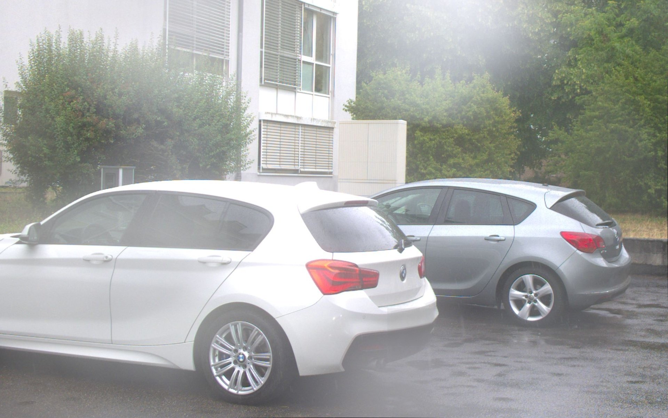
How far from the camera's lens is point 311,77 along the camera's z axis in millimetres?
30473

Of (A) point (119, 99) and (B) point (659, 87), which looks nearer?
(A) point (119, 99)

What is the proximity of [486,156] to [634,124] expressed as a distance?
3858 millimetres

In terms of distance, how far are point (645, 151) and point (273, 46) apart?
9000 millimetres

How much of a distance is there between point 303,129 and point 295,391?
22415 mm

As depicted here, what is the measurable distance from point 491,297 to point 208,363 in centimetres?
506

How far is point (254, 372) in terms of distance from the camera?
7713 mm

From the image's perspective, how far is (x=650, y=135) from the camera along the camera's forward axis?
81.9 feet

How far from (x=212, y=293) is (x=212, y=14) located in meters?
20.4

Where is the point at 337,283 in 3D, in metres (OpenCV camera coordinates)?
(0.04, 0.50, 7.63)

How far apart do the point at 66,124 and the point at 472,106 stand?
1430cm

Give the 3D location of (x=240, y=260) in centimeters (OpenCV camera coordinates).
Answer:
(-60, 36, 780)

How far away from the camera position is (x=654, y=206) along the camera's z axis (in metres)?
25.4

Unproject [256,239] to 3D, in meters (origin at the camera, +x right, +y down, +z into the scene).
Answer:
(-0.49, 0.23, 7.83)

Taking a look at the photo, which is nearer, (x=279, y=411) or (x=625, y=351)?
(x=279, y=411)

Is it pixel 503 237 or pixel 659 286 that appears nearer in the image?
pixel 503 237

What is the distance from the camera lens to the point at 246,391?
7.70 meters

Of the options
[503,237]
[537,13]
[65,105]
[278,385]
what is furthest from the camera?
[537,13]

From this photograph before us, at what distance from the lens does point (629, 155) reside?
2575 cm

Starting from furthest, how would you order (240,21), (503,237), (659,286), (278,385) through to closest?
(240,21), (659,286), (503,237), (278,385)

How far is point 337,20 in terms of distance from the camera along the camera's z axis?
3255cm

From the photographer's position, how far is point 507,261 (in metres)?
12.3

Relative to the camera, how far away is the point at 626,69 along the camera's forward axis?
26523 millimetres
